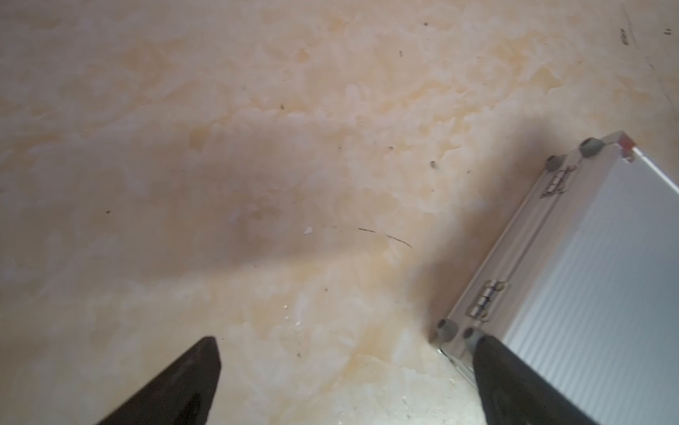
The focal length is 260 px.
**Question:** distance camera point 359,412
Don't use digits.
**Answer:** One hundred ninety-five millimetres.

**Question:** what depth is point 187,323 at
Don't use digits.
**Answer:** One hundred eighty-nine millimetres.

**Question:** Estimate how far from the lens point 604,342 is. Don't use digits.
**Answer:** One hundred sixty-nine millimetres.

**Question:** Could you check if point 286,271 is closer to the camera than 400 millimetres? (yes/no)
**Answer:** Yes.

